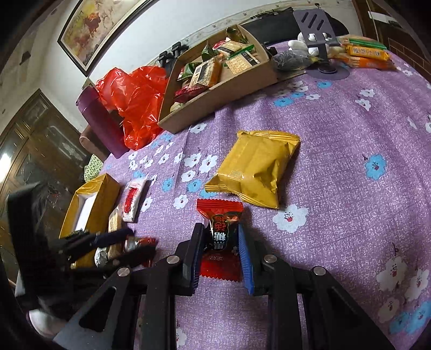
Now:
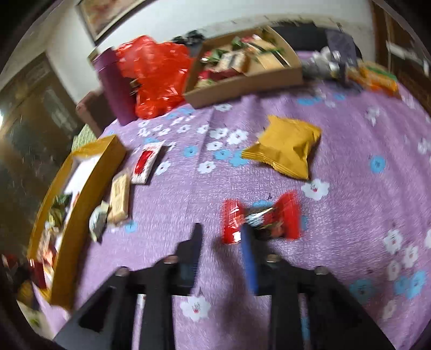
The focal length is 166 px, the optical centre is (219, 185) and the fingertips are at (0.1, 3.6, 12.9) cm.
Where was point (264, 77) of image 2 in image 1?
[230, 86]
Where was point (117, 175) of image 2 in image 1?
[111, 214]
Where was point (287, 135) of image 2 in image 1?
[249, 158]
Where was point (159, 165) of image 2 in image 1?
[143, 201]
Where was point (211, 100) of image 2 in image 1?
[186, 122]
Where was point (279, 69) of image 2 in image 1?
[244, 72]
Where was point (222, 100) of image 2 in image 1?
[198, 119]
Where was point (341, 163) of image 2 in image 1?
[326, 177]
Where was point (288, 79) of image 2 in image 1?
[260, 79]
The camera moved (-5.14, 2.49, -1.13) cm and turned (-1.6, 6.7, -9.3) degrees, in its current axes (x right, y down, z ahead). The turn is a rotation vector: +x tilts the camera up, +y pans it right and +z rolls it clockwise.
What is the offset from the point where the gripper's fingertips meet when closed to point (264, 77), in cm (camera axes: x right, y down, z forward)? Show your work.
Same point in image 1: (230, 86)
Lens distortion: too large to triangulate
Estimated depth ≈ 20.3 cm
Right of the camera ≈ 6.6 cm
Down from the camera ≈ -16.1 cm
Offset = (right, down, depth) - fingertips = (6.6, -16.1, 20.3) - (0.1, 3.6, 12.9) = (6.5, -19.7, 7.4) cm
Between the fingers? no
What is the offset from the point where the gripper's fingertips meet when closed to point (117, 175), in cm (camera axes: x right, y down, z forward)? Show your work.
Same point in image 1: (111, 214)
Lens distortion: too large to triangulate
Estimated depth ≈ 21.5 cm
Right of the camera ≈ -15.5 cm
Down from the camera ≈ -1.4 cm
Offset = (right, down, depth) - fingertips = (-15.5, -1.4, 21.5) - (0.1, 3.6, 12.9) = (-15.6, -5.0, 8.6) cm
Between the fingers? no
